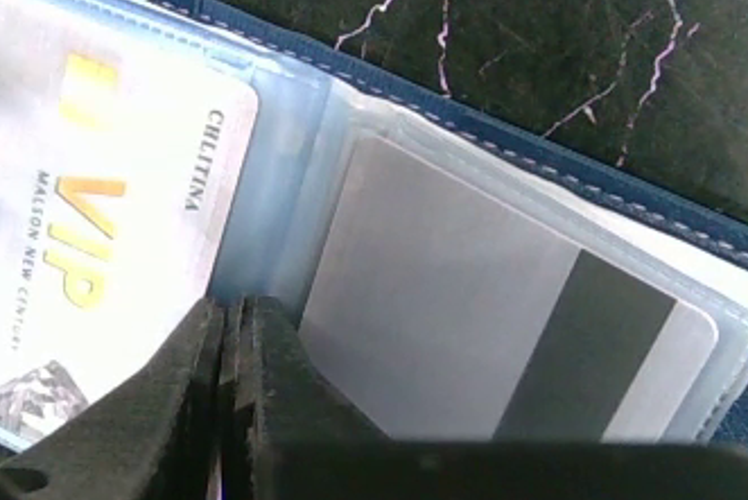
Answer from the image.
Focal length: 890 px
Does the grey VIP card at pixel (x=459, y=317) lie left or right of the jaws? right
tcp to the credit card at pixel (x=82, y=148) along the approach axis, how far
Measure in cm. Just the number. 2.0
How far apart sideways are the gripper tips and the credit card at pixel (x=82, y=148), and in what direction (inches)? left by 0.9
